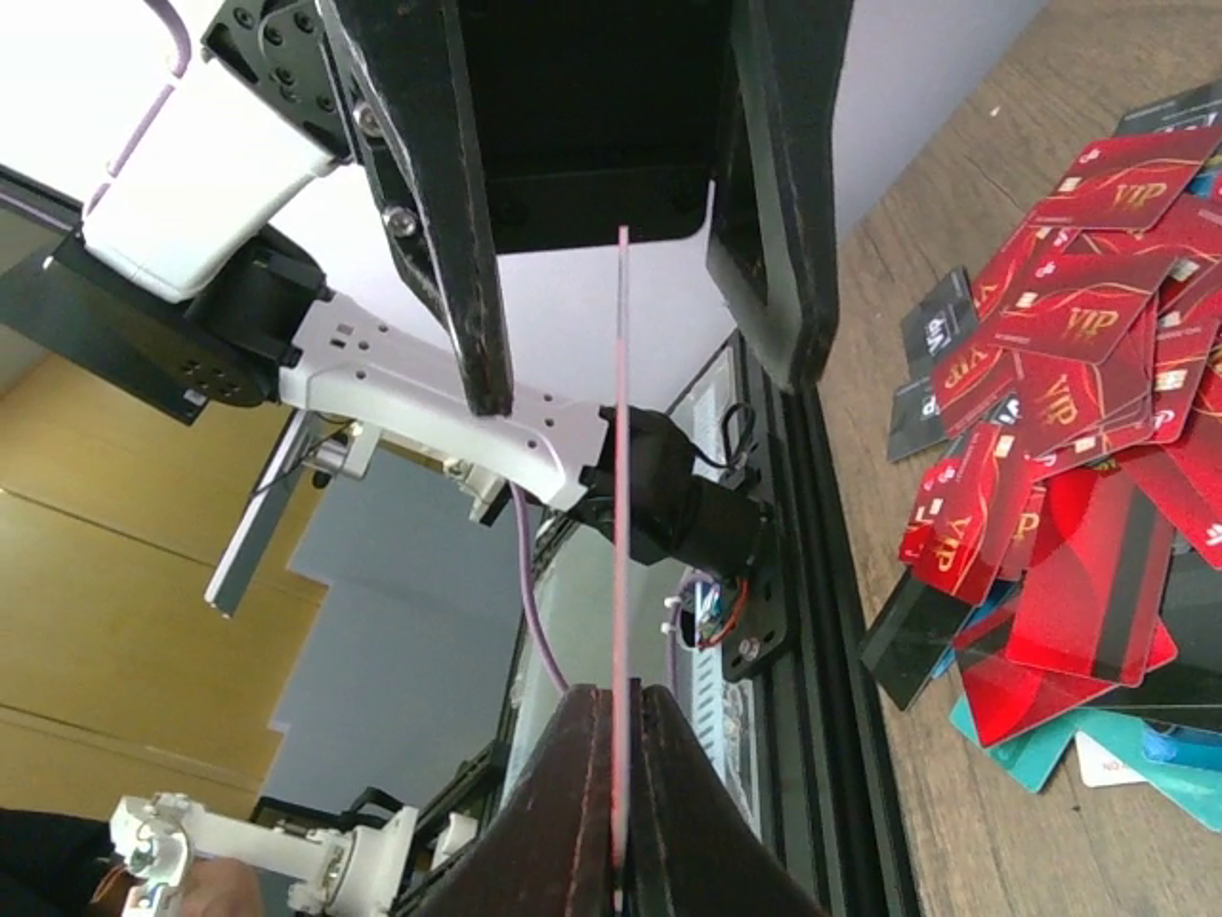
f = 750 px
Ignore everything else; how wide is the red VIP card at (1093,587)? Give it in metres.
0.05 m

Tell me the actual length of the red VIP card at (1093,587). Give it in metres.
0.08 m

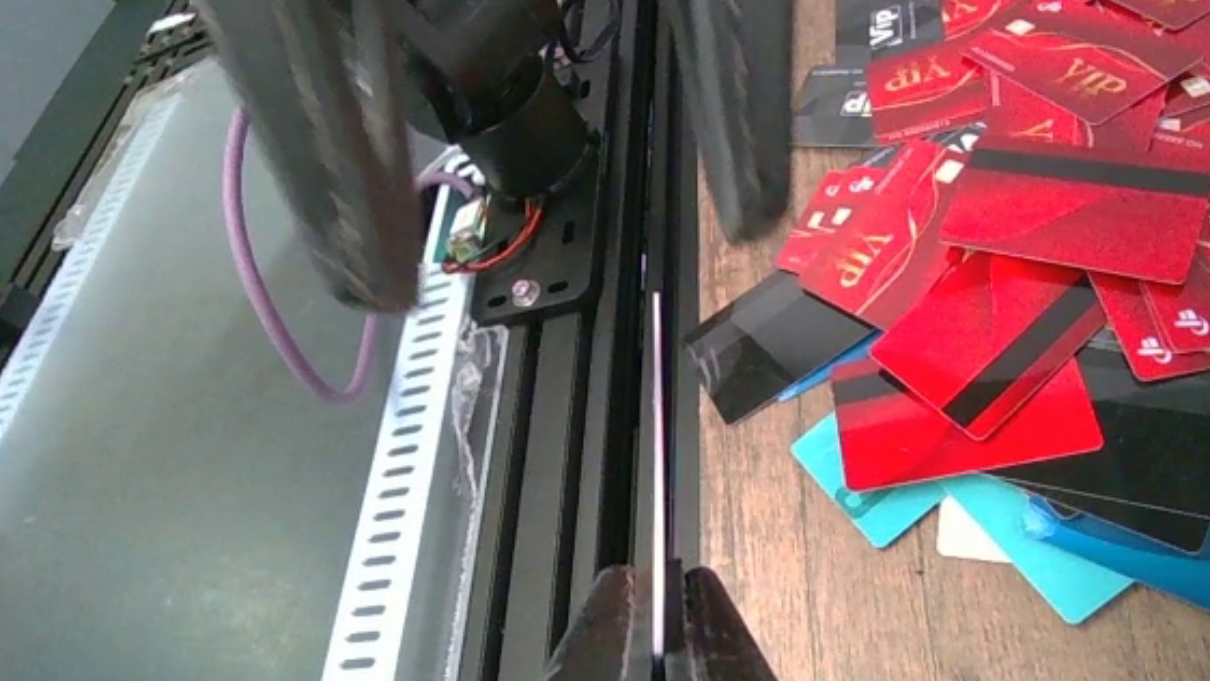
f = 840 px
Ignore everything else; how wide is the thin credit card at (1000,324)? Give it in metres.
0.07 m

